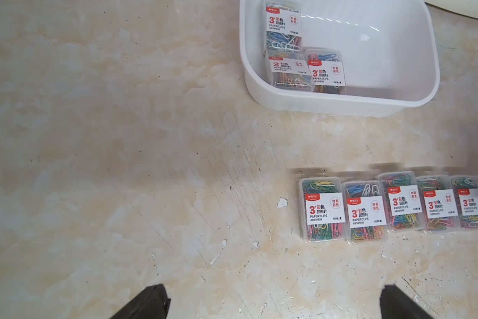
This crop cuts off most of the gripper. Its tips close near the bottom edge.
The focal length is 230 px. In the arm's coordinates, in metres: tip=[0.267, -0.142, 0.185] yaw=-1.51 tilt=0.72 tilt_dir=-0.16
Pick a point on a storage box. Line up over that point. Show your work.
Storage box: at (328, 106)
Where the gripper would land: (239, 255)
Gap right in the picture: about 0.099 m
Gap up in the picture: about 0.157 m
Picture right, in the arm's axes = (cos(yaw), sin(yaw)) = (cos(-1.51), sin(-1.51)) = (0.061, -0.998)
Picture up, in the arm's axes = (-sin(yaw), cos(yaw)) = (0.998, 0.061)
Move = gap right * picture right + gap up * picture up = 0.099 * (0.061, -0.998) + 0.157 * (0.998, 0.061) = (0.163, -0.089) m
Target = tip + move = (0.267, -0.142) + (0.163, -0.089) = (0.430, -0.231) m
Length of the move = sqrt(0.163^2 + (-0.089)^2) = 0.186 m
Lined up before moving (within 0.02 m)? 0.186 >= 0.02, so no
